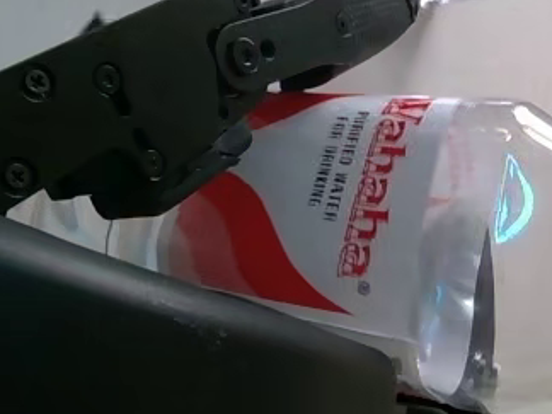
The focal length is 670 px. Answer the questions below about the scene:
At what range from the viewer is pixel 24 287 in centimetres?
5.8

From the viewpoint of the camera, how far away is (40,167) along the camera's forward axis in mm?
80

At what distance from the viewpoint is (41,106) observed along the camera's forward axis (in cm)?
8.0

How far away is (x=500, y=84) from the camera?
0.404m

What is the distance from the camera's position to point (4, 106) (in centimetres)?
7.7

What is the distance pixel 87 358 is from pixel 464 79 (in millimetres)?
344

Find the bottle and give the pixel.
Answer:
(542,237)

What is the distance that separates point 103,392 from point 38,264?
0.041ft

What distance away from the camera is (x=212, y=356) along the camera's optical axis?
0.067 meters

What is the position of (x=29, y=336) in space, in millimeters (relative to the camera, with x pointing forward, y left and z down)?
(57, 20, 11)

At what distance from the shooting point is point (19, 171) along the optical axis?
0.261 ft

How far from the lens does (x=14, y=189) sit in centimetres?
7.9

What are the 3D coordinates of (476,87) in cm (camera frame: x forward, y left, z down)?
(38.0, -11.7, -7.0)
